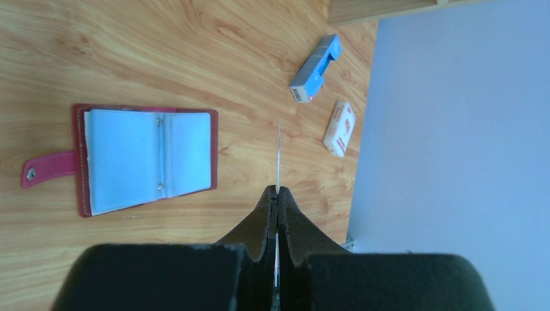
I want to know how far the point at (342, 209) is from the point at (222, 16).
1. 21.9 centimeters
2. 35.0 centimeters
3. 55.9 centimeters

3.

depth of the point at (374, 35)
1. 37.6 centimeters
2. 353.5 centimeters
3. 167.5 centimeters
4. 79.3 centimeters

4.

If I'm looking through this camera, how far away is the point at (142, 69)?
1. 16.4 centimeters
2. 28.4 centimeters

2.

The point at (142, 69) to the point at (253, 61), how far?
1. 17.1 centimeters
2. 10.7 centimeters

1.

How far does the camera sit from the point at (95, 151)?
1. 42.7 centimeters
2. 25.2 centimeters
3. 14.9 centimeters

2.

